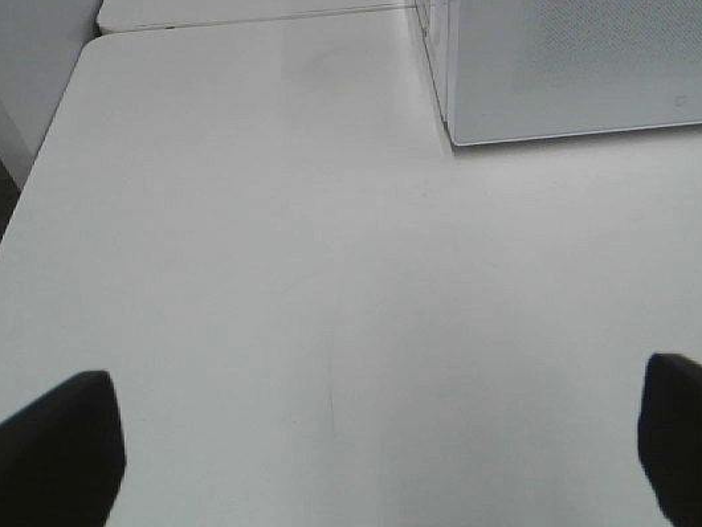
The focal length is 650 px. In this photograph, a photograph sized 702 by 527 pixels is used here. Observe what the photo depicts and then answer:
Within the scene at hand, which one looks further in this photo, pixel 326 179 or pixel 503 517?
pixel 326 179

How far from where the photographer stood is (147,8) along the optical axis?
75.7 centimetres

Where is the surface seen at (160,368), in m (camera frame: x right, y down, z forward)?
(-0.121, 0.067, 0.428)

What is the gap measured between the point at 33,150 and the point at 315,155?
10.17 inches

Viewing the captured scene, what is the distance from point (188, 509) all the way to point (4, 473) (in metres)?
0.30

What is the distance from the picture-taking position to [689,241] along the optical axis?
0.45 metres

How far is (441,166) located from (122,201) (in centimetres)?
26.2

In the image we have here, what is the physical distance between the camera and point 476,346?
16.32 inches

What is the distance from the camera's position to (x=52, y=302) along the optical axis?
475 mm

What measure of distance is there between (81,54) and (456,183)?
44.2 centimetres

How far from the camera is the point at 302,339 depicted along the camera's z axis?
43.2 cm

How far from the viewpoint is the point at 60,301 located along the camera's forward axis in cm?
47.5

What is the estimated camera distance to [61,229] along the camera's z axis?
524 millimetres

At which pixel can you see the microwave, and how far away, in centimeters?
[615, 37], 45.6 centimeters

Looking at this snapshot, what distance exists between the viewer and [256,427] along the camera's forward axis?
15.49 inches

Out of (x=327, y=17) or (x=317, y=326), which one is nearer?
(x=317, y=326)

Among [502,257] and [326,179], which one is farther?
[326,179]

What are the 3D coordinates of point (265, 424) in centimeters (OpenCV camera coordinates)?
(-5.0, 9.5, 39.4)
